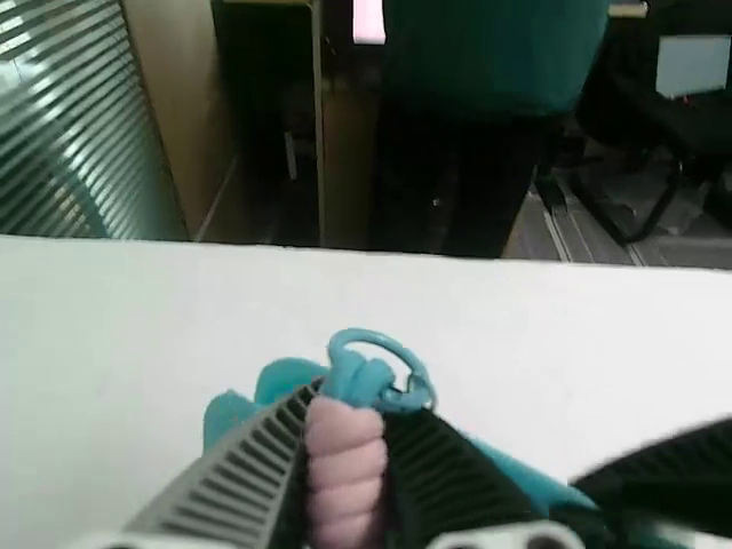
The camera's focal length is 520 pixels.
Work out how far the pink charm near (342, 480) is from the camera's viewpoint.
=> ~9.5 cm
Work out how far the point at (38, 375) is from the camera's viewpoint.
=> ~39.4 cm
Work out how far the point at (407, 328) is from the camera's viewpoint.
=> ~44.5 cm
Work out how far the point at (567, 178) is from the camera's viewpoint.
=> ~209.2 cm
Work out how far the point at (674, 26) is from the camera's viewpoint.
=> ~146.7 cm
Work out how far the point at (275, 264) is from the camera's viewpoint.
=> ~50.5 cm
